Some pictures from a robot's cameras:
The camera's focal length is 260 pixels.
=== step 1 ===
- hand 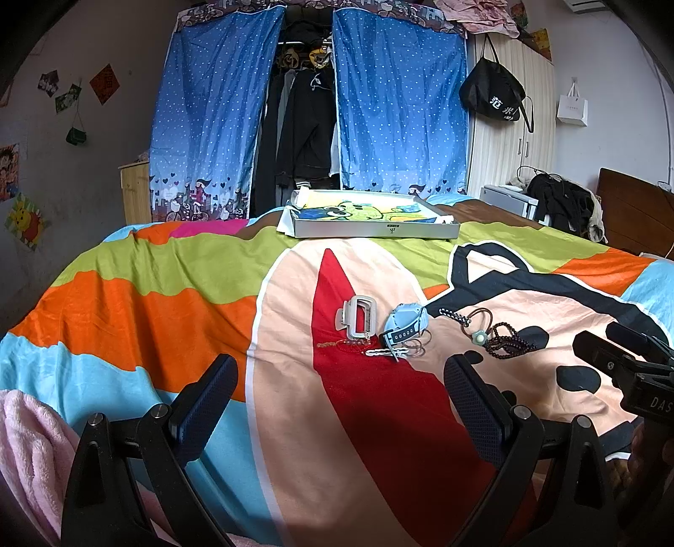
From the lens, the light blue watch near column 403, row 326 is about 0.362 meters away.
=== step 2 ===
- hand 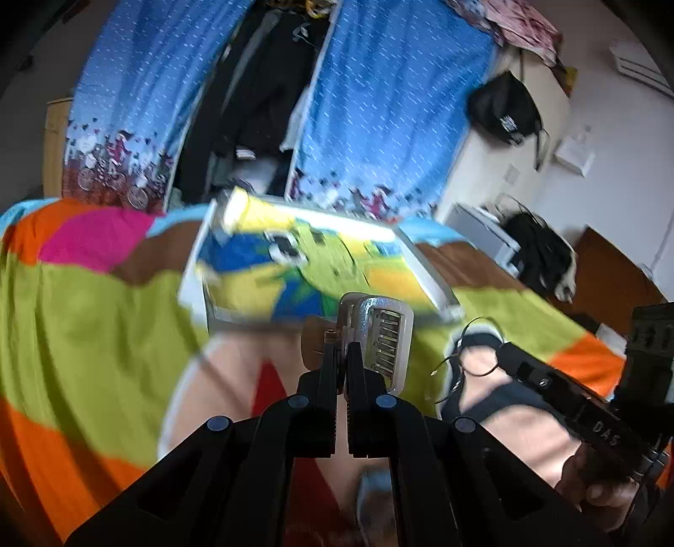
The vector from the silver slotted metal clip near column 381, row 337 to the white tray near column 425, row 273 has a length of 0.341 meters.
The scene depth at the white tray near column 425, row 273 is 0.448 meters.
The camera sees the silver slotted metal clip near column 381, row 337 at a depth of 0.138 meters.
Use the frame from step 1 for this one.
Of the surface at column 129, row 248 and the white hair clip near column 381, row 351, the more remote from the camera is the surface at column 129, row 248.
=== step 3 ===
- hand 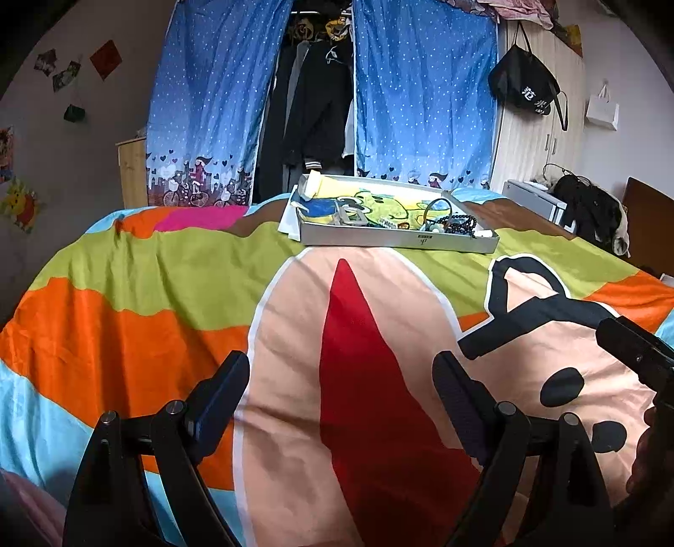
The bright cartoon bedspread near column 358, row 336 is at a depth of 0.309 meters.
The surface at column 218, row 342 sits 0.276 meters from the camera.
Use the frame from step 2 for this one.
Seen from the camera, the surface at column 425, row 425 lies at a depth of 0.065 meters.
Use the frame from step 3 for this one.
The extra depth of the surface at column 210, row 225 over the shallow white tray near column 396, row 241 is 0.097 meters.
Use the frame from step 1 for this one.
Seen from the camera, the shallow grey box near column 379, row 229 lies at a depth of 0.476 meters.
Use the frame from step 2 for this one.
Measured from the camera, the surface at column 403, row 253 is 0.500 meters away.
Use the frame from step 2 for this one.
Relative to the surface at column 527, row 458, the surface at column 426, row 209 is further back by 0.774 meters.
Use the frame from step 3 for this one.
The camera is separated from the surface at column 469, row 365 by 0.295 meters.
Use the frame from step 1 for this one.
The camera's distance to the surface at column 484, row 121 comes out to 1.034 meters.
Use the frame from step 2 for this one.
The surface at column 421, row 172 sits 0.925 meters from the camera.
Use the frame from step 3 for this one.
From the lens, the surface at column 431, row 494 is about 0.142 meters away.
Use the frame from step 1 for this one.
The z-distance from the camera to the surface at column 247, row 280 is 0.389 meters.
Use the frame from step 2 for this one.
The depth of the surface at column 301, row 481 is 0.200 meters.
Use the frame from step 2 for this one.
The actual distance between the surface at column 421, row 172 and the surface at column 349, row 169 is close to 0.288 meters.
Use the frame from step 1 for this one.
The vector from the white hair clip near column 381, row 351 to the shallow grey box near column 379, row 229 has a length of 0.239 meters.
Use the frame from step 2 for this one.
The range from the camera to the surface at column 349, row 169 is 0.931 meters.
